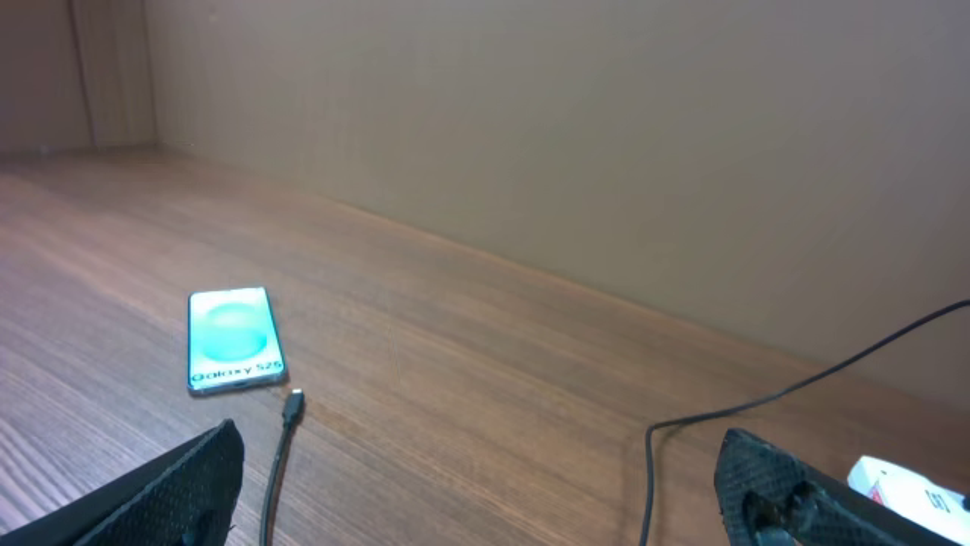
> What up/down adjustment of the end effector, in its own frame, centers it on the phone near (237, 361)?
Move 6.1 inches down.
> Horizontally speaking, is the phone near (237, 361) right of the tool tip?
nope
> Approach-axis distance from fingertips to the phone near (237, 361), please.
About 9.8 inches, forward only.
